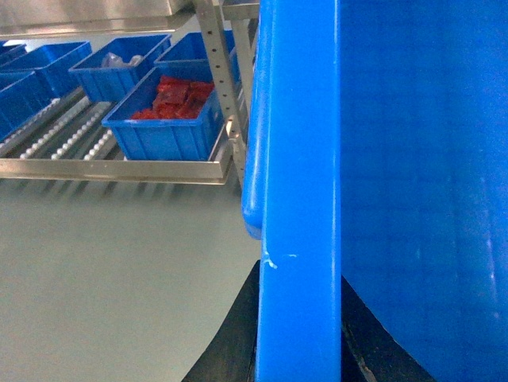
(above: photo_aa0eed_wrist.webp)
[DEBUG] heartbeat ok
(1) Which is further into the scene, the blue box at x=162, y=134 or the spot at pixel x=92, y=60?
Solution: the spot at pixel x=92, y=60
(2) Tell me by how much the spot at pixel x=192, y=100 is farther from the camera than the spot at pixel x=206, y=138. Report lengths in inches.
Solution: 7.9 inches
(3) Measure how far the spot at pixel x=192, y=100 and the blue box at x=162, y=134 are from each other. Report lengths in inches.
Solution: 11.9 inches
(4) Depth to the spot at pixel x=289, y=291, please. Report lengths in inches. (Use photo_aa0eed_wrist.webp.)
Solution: 2.5 inches
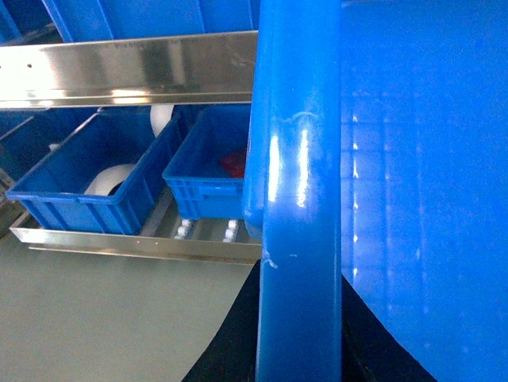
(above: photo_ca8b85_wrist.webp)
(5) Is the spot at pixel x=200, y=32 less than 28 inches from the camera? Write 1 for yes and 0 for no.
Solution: 1
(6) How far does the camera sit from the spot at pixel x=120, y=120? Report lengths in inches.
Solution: 44.1 inches
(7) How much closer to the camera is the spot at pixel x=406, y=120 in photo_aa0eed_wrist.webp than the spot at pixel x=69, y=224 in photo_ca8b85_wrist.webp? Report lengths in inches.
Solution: 26.9 inches
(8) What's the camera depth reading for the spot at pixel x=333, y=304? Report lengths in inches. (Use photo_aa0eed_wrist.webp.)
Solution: 2.5 inches
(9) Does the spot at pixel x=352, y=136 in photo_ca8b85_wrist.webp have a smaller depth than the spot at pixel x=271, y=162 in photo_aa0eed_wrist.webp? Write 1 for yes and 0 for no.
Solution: 0
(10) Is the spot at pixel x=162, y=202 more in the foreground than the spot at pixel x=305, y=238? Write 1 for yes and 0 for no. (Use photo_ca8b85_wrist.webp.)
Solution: 0
